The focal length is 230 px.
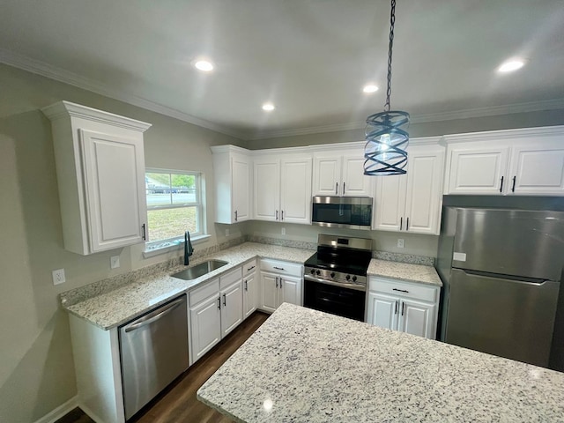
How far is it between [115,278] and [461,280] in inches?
129

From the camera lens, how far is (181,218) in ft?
9.84

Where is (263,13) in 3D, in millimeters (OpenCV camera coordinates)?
(-97, -1015, 1189)

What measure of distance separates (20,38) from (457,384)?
9.91 feet

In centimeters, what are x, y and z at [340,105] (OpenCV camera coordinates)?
(63, -113, 248)

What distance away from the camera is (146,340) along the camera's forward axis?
188 centimetres

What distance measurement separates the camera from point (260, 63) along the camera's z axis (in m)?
1.67

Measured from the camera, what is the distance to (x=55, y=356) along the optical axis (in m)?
1.86

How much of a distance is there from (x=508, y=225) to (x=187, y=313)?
3.01 meters

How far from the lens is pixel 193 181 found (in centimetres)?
315

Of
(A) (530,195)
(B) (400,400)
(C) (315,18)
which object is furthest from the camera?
(A) (530,195)

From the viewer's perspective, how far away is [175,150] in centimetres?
276

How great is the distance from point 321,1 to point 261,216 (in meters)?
2.78

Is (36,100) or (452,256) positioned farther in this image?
(452,256)

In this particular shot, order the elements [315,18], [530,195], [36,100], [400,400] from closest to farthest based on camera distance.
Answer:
[400,400] < [315,18] < [36,100] < [530,195]

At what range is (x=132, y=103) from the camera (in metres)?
2.29

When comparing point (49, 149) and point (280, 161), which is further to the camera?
point (280, 161)

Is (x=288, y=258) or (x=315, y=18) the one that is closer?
(x=315, y=18)

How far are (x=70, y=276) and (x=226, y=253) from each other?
1.71 meters

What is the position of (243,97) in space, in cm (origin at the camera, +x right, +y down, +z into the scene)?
(-38, -113, 230)

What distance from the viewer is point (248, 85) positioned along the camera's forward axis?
6.62 ft

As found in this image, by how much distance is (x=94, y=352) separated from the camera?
176cm

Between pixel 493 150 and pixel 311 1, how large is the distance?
2234mm
